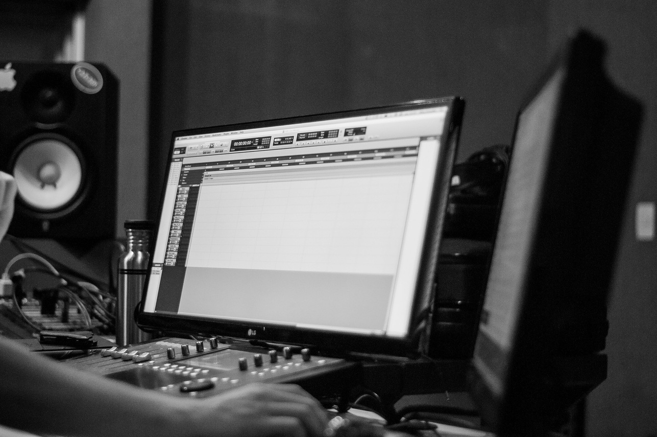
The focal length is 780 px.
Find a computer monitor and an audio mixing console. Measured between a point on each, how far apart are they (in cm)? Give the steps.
Computer monitor: at (306, 229), depth ~ 116.1 cm
Audio mixing console: at (215, 366), depth ~ 110.7 cm
Offset in the image plane ~ 23.2 cm
Depth offset = 116.1 - 110.7 = 5.4 cm
Distance = sqrt(offset in the image plane**2 + depth offset**2) = sqrt(23.2**2 + 5.4**2) = 23.8 cm
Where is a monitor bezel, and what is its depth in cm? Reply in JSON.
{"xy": [323, 336], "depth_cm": 110.3}
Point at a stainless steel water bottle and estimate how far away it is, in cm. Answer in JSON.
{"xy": [132, 280], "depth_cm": 144.4}
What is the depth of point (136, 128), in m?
2.47
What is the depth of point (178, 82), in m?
2.58
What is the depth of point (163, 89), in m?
2.58
